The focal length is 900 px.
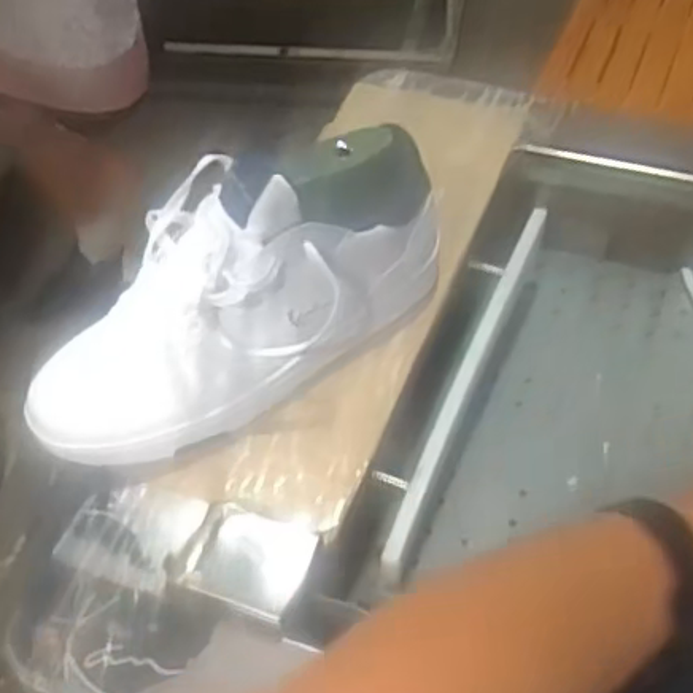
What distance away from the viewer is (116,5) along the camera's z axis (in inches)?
47.05

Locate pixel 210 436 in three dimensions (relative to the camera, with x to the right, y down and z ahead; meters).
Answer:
(-0.087, 0.058, 0.572)

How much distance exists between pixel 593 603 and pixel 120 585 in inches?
12.28

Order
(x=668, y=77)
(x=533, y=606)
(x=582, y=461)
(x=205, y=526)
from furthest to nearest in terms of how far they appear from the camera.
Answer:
(x=668, y=77)
(x=582, y=461)
(x=205, y=526)
(x=533, y=606)

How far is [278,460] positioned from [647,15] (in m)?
0.786

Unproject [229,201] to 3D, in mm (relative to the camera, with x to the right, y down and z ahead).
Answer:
(-69, -85, 542)

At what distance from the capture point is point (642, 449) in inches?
24.20

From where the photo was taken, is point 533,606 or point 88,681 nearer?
point 533,606

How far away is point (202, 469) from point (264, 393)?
0.206ft

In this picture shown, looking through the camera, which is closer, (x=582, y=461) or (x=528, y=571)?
(x=528, y=571)

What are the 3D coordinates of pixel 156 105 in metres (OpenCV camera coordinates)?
(-0.377, -0.476, 1.841)

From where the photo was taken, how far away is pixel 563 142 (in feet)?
2.439

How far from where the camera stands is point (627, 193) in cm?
76.7

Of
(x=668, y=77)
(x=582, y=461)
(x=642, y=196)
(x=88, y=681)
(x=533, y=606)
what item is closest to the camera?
(x=533, y=606)

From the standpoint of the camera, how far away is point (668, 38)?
1051 millimetres

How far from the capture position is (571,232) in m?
0.761

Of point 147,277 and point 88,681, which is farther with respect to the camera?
point 147,277

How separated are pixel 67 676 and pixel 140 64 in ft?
3.195

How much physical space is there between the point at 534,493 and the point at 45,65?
38.09 inches

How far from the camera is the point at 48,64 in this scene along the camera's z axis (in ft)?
4.069

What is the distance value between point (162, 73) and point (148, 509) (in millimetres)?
1421

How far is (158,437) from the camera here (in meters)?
0.557

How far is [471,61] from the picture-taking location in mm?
2171
